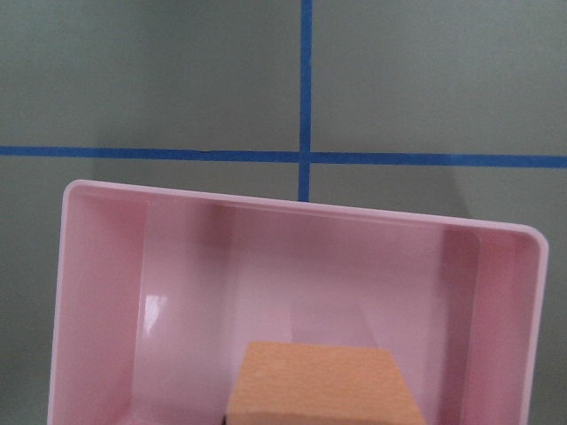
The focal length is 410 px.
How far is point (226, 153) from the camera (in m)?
0.380
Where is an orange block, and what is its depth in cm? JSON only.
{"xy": [290, 384], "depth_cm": 14.7}
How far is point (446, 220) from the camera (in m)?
0.261
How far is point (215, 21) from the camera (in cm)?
37.9
